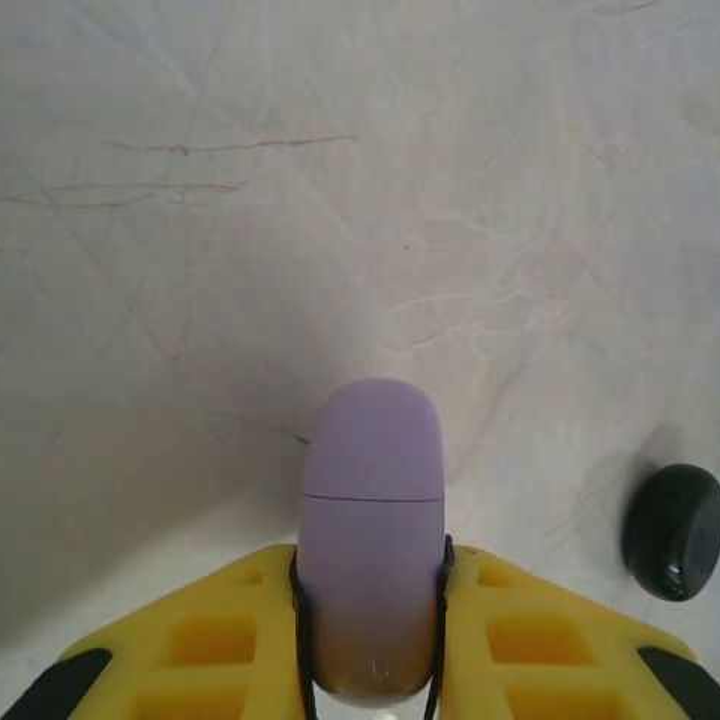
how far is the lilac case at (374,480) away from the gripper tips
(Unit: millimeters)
That's about 25 mm.

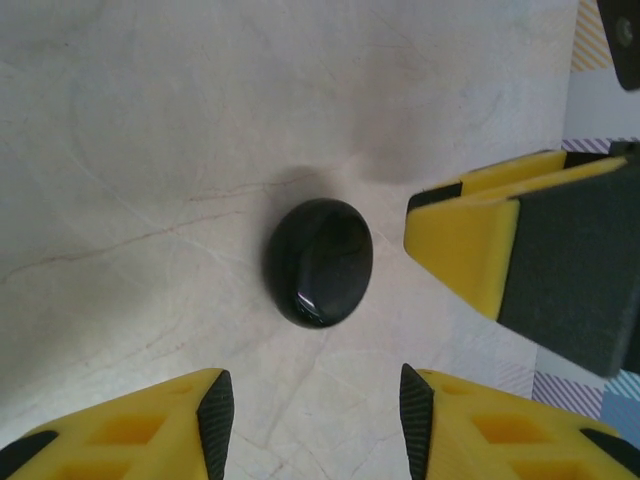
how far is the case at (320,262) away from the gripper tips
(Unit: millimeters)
That's about 53 mm.

